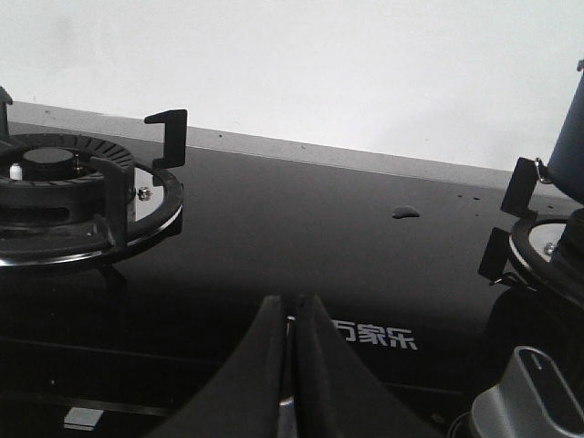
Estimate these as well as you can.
How far laterally do the gripper fingers have to travel to be aligned with the control knob at pixel (527,401), in centimeters?

8.5 cm right

How big is the gap between the gripper tips and the pot at pixel (569,136), in centimeters?

28.6 cm

how much further forward from the gripper tips to the control knob at pixel (527,401)
Use centimeters.

2.9 cm

In the image seen by the wrist camera, must the arm shift upward or downward to aim at the control knob at pixel (527,401)?

Down

